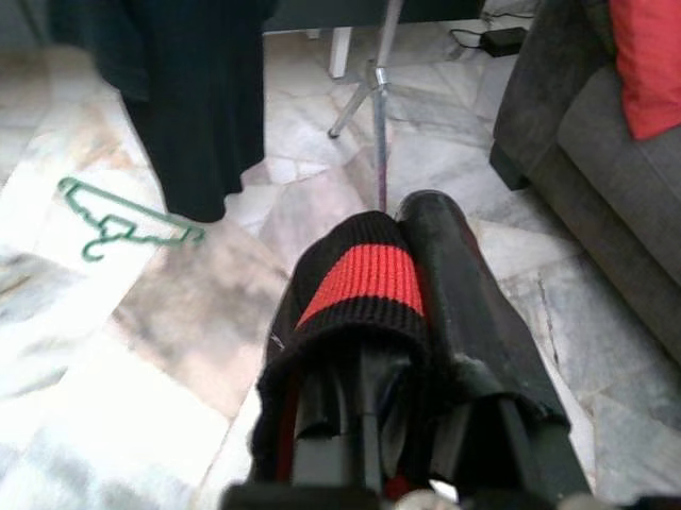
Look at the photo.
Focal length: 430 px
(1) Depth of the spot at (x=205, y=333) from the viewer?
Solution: 0.814 metres
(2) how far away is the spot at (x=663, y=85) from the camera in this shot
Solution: 0.658 metres
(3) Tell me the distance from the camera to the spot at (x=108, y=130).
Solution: 1.094 metres
